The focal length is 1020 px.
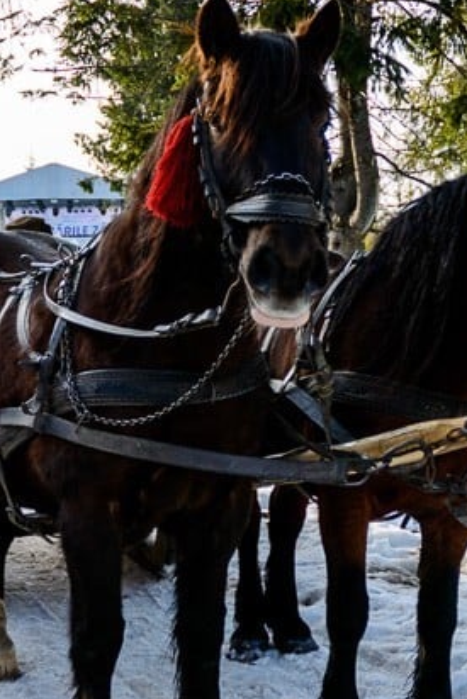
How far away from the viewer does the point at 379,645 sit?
209 inches

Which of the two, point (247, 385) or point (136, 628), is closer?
point (247, 385)

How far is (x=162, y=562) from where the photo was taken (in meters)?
6.34

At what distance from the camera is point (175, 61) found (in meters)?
8.22

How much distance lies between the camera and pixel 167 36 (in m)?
8.32

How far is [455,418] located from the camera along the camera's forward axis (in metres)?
3.56

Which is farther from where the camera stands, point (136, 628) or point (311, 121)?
point (136, 628)

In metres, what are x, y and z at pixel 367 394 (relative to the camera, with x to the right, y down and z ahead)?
(0.49, 0.16, 3.81)

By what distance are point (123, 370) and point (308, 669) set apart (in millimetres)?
2382

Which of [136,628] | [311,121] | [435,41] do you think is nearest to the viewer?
[311,121]

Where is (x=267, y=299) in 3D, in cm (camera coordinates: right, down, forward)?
(9, -13, 271)

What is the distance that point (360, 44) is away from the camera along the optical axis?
7.55m

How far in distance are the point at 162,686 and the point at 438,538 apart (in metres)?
1.56

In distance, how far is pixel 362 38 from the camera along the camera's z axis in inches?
300

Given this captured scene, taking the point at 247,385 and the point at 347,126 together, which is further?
the point at 347,126

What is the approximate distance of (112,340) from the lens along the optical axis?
3432mm

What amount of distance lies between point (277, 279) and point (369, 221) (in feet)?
21.3

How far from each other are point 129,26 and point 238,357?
5592mm

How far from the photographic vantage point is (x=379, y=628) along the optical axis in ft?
18.3

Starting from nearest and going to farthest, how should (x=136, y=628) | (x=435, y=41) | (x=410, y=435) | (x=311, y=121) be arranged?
(x=311, y=121) → (x=410, y=435) → (x=136, y=628) → (x=435, y=41)

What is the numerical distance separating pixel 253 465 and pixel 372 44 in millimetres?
5748

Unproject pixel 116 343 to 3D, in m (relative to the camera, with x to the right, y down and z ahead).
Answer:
(-0.40, -0.02, 3.43)

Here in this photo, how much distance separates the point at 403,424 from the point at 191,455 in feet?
3.00
